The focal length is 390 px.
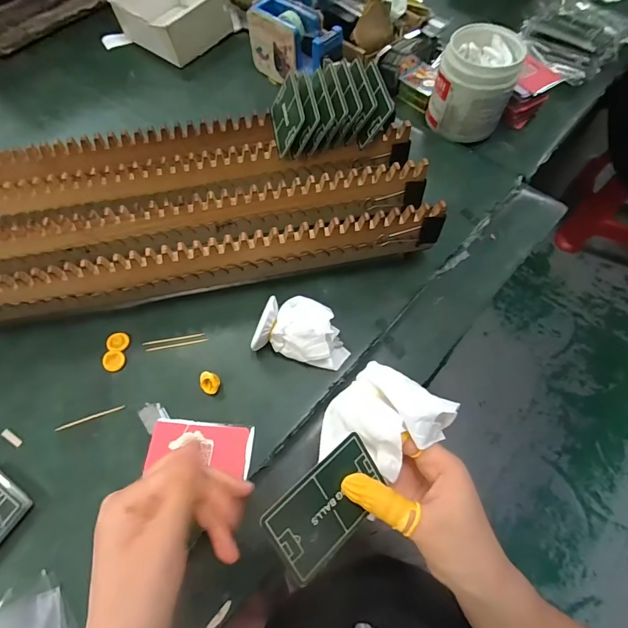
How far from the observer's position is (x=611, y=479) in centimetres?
101.3

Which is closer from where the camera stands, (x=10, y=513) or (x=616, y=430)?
(x=10, y=513)

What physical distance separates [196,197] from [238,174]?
0.063 metres

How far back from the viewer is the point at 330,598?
460mm

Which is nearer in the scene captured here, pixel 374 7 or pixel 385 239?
pixel 385 239

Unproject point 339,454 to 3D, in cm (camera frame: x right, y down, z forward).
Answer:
(1.7, 9.5, 26.7)

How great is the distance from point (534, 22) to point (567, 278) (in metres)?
0.853

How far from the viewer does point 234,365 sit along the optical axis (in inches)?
14.94

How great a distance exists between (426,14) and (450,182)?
0.346 m

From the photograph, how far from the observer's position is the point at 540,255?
118.5cm

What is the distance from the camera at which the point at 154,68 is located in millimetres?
594

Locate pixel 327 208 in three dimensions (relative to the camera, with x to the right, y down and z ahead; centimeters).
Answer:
(1.4, -11.0, 40.7)

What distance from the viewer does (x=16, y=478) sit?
0.334 m

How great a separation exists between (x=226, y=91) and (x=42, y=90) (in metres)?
0.272

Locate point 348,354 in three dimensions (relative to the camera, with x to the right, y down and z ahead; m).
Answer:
(0.033, 0.039, 0.380)

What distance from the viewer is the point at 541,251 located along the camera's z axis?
47.90 inches

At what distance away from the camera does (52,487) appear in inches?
13.16

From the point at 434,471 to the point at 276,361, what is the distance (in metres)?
0.175

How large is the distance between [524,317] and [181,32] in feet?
3.640

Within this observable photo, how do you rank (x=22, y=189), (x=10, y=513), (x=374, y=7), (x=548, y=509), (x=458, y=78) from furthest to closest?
1. (x=548, y=509)
2. (x=374, y=7)
3. (x=458, y=78)
4. (x=22, y=189)
5. (x=10, y=513)

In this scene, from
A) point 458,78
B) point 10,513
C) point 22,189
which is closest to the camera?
point 10,513

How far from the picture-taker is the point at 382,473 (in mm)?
278

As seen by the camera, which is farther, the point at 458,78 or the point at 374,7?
the point at 374,7
